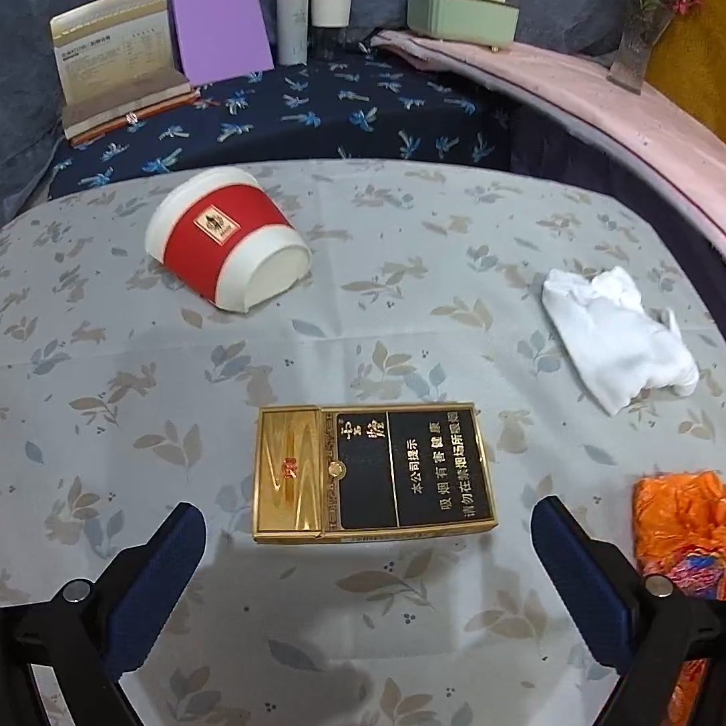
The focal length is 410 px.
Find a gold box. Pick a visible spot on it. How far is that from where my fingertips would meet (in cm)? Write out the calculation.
Where the fingertips would meet: at (364, 490), depth ≈ 13.1 cm
Gold box: at (380, 472), depth ≈ 15.7 cm
Ahead = object depth - fingertip depth = 15.7 - 13.1 = 2.6 cm
Right of the fingertips ≈ 0.6 cm
Down from the fingertips ≈ 0.0 cm
Straight-line distance = √(ahead² + right² + down²) = √(2.6² + 0.6² + 0.0²) = 2.7 cm
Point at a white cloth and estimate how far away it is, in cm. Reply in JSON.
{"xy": [621, 351], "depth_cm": 18.8}
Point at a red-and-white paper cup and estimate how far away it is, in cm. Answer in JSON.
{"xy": [216, 231], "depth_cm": 19.7}
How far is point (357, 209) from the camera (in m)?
0.269
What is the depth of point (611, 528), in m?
0.156
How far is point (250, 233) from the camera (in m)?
0.196
